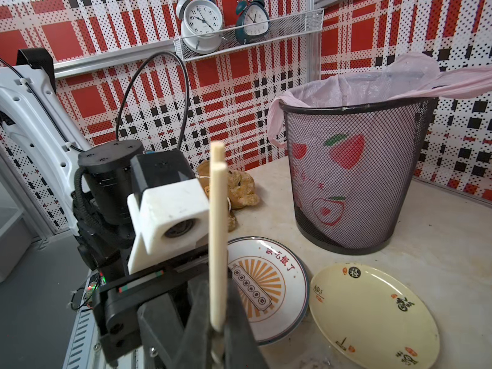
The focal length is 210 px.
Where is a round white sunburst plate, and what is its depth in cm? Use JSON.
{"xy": [269, 275], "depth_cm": 39.0}
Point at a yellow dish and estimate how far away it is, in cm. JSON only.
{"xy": [372, 318], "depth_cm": 30.4}
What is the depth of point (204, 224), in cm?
10.5
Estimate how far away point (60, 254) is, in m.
0.57
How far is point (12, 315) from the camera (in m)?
0.43
